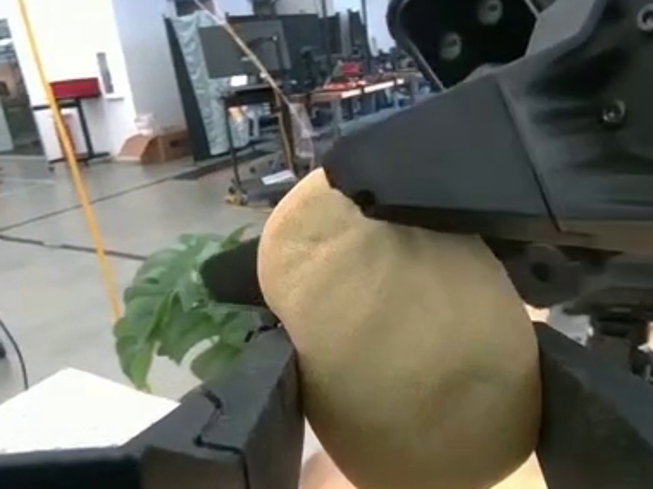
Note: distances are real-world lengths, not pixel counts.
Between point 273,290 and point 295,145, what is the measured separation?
4.921 m

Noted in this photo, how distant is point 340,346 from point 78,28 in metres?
6.879

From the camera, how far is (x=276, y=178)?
494.2cm

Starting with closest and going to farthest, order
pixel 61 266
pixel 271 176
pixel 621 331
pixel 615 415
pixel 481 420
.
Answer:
1. pixel 615 415
2. pixel 481 420
3. pixel 621 331
4. pixel 61 266
5. pixel 271 176

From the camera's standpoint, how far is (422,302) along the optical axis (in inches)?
3.58

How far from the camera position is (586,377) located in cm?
7.7

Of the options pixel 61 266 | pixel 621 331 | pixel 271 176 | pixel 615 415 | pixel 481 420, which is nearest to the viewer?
pixel 615 415

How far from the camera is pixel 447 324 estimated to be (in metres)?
0.089

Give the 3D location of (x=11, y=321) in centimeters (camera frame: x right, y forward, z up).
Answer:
(-168.7, 309.7, -41.2)

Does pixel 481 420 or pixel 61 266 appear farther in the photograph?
pixel 61 266

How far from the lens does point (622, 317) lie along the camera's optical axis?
0.518 metres

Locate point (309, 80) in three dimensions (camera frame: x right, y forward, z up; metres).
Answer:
(-0.140, 4.845, 1.423)

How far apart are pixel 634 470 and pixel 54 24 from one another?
7.057 meters

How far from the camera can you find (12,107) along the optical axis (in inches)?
237.47

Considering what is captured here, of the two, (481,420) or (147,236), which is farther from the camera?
(147,236)

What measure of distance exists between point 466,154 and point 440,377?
3.8cm

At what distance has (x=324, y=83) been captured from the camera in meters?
5.042

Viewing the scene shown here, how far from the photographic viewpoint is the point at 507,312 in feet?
0.304

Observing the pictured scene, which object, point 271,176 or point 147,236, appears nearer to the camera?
point 147,236

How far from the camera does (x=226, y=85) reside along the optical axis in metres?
4.906

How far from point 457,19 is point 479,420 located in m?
0.133

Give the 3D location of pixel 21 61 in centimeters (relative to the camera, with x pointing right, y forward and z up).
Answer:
(-313.5, 593.7, 189.5)

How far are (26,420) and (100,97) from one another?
21.609ft
